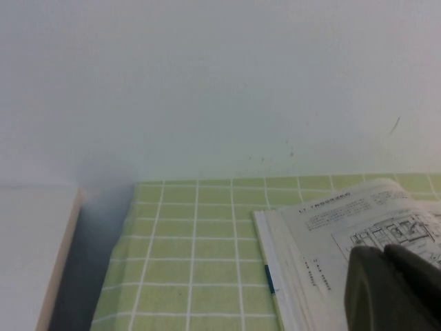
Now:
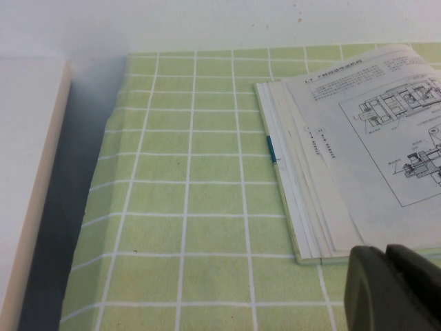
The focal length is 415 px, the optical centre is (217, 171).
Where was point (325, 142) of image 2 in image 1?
[321, 273]
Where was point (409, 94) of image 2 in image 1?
[396, 228]
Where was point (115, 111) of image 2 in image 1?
[121, 239]
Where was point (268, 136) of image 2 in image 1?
[266, 266]
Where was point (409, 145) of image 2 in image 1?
hidden
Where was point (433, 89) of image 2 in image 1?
[418, 223]
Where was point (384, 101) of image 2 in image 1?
[373, 233]
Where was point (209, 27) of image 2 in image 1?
[211, 160]
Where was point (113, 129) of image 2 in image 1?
[118, 258]
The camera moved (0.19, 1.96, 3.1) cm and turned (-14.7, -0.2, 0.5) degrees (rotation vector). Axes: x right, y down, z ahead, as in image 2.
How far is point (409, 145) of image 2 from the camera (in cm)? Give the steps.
Match in image 1: hidden, so can't triangulate
Depth by eye: about 37.0 cm
